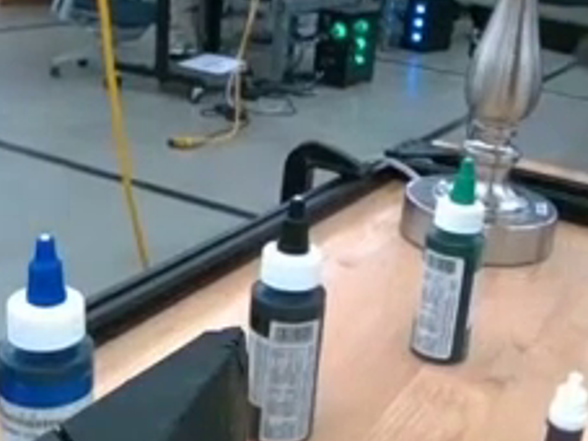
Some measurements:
Report the depth value at pixel <384, 55>. (Unit: m) Approx. 5.69 m
Distance between pixel <218, 317> and pixel <265, 112> please
(Unit: m) Approx. 3.97 m
Does the camera see pixel <211, 315> from a shorter distance than pixel <265, 112>? Yes
Looking at this photo, what's the depth of pixel <273, 302>? (Unit: m) Approx. 0.38 m
